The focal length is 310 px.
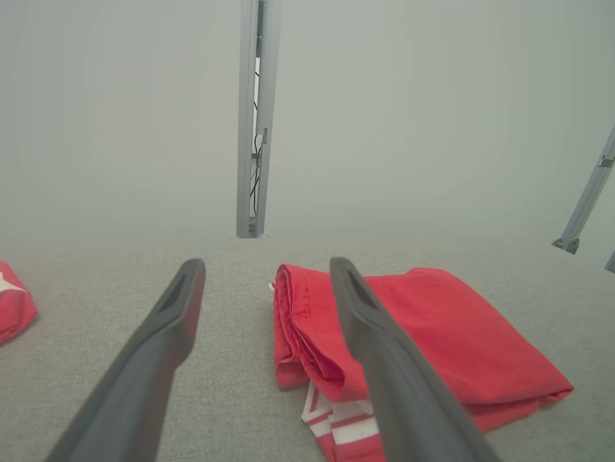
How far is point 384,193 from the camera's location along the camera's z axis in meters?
0.84

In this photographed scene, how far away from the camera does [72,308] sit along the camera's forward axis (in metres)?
0.28

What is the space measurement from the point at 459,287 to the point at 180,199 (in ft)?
1.96

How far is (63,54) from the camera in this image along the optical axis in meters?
0.53

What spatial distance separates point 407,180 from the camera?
845 mm

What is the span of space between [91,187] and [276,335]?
1.983ft

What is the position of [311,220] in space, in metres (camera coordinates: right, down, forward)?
(0.008, -0.027, 0.822)

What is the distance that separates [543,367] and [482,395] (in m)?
0.07

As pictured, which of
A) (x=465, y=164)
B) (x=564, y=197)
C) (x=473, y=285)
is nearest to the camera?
(x=473, y=285)

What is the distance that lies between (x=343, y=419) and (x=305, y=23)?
690 mm

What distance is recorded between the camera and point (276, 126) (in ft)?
2.31

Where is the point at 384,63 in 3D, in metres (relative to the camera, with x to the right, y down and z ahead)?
(0.163, -0.360, 0.709)

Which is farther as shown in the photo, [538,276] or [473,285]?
[538,276]

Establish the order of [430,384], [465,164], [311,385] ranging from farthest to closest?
[465,164]
[311,385]
[430,384]

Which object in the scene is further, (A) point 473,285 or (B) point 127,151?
(B) point 127,151

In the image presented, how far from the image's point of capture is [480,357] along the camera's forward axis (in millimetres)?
243

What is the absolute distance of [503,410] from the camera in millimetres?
234

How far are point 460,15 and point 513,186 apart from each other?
472mm

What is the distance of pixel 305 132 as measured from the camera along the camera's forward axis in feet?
2.38

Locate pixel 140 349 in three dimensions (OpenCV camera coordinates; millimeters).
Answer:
(-37, 26, 64)

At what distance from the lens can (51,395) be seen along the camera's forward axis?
19.5 cm

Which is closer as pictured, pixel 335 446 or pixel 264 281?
pixel 335 446

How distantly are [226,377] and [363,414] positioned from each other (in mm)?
103
